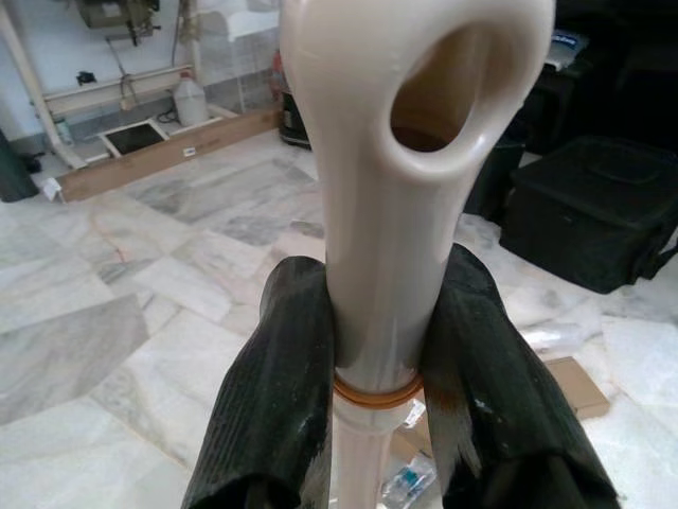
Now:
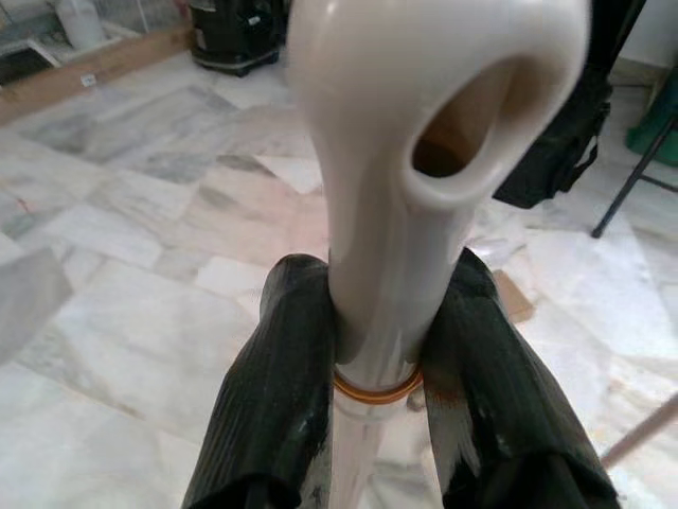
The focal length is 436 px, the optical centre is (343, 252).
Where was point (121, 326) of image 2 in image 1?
[184, 373]
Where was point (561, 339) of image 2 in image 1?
[645, 444]
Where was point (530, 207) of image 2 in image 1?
[607, 292]
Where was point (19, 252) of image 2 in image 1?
[109, 297]
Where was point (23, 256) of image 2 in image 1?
[112, 300]
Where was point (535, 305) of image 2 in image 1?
[611, 401]
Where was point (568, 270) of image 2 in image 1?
[652, 365]
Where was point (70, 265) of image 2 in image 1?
[149, 312]
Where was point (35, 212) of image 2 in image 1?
[128, 262]
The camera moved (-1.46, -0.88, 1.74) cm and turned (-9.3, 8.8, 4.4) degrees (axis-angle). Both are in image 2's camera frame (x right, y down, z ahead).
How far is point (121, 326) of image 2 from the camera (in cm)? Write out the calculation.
Match in image 1: (184, 373)
Lens distortion: small
Corrected for the turn = (184, 373) rotated by (9.3, -8.8, -4.4) degrees = (118, 320)
Disparity in y = 320 - 326 = -6 px, too small to triangulate
Estimated depth ≈ 94.7 cm
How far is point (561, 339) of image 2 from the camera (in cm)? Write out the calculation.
Match in image 1: (645, 444)
Lens distortion: small
Corrected for the turn = (645, 444) rotated by (9.3, -8.8, -4.4) degrees = (552, 334)
Disparity in x = 552 - 561 = -9 px, too small to triangulate
Estimated depth ≈ 96.0 cm
